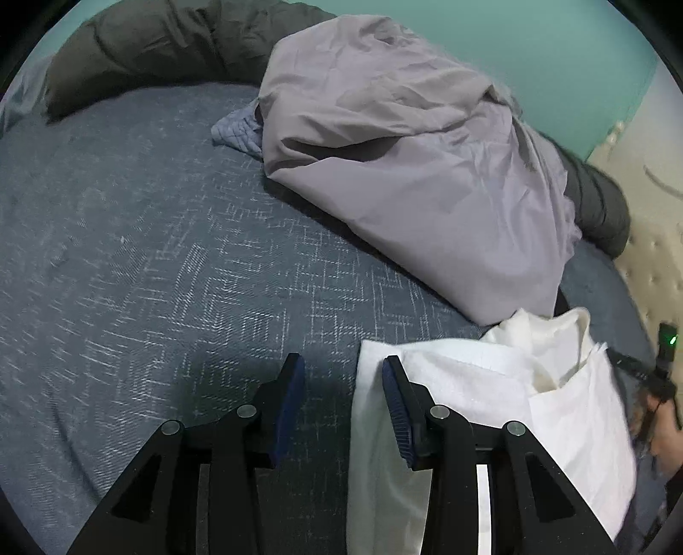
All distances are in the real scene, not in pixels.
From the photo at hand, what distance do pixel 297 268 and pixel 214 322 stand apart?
0.057 m

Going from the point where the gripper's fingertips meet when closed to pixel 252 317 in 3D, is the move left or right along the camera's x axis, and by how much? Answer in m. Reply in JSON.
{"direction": "left", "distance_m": 0.045}

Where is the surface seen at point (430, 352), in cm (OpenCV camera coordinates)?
(4.8, 3.3, 13.6)

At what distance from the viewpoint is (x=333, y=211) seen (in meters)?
0.163

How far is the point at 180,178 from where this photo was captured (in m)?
0.164

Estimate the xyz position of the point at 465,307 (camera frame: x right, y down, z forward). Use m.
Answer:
(0.087, 0.010, 0.171)

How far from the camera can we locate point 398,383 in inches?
3.77

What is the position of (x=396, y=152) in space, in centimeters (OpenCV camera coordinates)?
(3.9, -10.1, 16.8)

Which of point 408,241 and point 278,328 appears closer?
point 278,328

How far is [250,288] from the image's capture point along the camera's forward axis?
13.5cm

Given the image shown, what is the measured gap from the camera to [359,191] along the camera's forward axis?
157 mm

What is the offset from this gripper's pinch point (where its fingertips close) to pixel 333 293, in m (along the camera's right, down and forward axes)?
(-0.004, -0.034, 0.019)

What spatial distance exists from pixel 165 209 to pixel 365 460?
7.52 inches

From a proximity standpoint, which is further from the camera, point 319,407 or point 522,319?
point 522,319

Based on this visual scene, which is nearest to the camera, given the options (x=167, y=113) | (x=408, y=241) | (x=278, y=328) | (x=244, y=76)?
(x=278, y=328)

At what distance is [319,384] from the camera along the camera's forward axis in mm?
119

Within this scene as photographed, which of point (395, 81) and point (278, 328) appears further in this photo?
point (395, 81)

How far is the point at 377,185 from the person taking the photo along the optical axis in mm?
156

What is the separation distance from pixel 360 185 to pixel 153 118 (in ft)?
0.907

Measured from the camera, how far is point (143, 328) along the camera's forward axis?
10.2 centimetres

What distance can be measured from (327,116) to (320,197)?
0.193 feet

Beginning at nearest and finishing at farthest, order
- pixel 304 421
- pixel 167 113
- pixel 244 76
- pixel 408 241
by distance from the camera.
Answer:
pixel 304 421
pixel 408 241
pixel 167 113
pixel 244 76

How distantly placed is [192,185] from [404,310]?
0.579 feet

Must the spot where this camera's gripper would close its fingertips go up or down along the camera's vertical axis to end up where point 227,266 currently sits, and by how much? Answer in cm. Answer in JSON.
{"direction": "up", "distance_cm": 5.0}

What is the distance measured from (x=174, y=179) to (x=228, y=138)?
0.249ft

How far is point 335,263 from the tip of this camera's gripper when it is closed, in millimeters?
62

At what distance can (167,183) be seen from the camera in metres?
0.157
